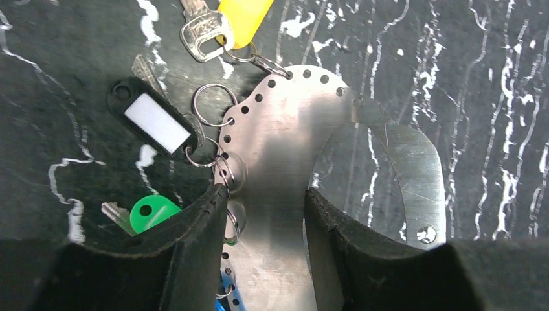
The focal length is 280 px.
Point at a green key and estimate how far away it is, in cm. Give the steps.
Location: (155, 208)
Edges: (130, 221), (169, 200)
Size in the image = sqrt((169 - 130)**2 + (221 - 200)**2) = 44 px
Physical size ~ 2.0 cm
Depth = focal length * physical size / size in the image = 280 * 2.0 / 44 = 12.7 cm
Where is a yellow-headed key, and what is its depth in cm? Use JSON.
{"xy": [245, 12], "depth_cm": 14.3}
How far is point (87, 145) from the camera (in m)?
0.131
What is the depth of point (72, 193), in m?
0.132
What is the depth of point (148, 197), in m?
0.137
